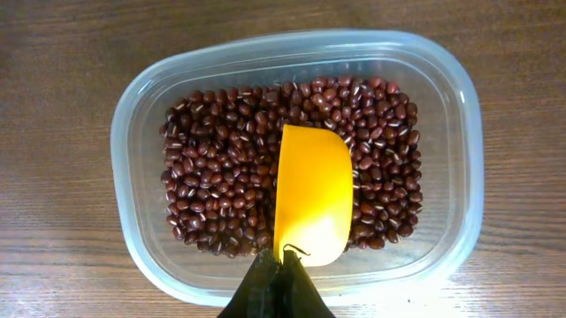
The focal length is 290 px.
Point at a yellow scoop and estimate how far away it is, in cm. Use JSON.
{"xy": [313, 208], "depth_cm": 10.8}
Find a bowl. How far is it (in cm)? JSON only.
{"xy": [199, 277], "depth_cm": 21.2}
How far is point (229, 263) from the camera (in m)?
0.21
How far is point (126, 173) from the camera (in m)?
0.13
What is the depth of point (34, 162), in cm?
21.3
